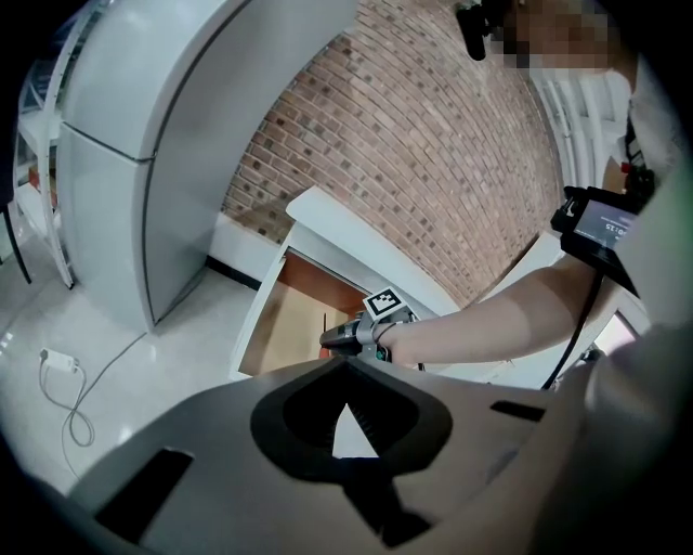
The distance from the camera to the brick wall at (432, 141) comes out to 25.8 inches.
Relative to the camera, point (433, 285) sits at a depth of 35.1 inches.
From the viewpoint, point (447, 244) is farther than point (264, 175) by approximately 13.6 inches.
